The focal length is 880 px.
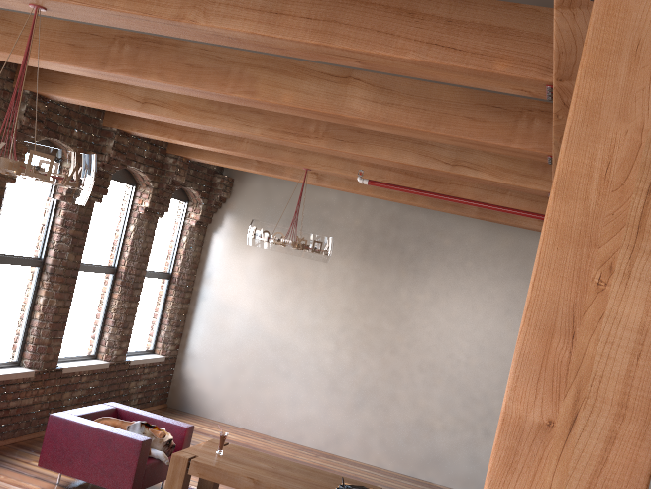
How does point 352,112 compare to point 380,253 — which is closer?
point 352,112

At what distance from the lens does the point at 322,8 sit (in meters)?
3.41

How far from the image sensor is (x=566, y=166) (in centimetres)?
170

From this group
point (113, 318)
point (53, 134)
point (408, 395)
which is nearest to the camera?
point (53, 134)

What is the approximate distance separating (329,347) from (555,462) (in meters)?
9.48

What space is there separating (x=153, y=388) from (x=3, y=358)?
10.2ft

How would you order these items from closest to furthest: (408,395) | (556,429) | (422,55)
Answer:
1. (556,429)
2. (422,55)
3. (408,395)

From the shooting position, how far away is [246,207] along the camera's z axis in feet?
37.8

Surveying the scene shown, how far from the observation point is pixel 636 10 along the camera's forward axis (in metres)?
1.69

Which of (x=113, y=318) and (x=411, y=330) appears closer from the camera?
(x=113, y=318)

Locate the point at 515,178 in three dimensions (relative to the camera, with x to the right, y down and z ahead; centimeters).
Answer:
(132, -46, 607)

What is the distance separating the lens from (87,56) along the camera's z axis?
17.4 feet

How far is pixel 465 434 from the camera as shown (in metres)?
10.6

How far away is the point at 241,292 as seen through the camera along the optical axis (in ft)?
37.6

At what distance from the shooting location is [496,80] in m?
3.33

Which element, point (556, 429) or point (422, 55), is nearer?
point (556, 429)

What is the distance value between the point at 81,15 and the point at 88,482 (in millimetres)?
4429

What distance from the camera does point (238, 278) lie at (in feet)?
37.6

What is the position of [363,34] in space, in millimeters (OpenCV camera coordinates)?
(144, -802, 3358)

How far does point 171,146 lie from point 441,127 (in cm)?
574

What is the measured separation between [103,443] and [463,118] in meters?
4.14

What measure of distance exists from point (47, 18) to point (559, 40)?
3.81 meters

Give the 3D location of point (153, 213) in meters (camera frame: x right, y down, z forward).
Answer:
(-1.97, -0.35, 10.05)
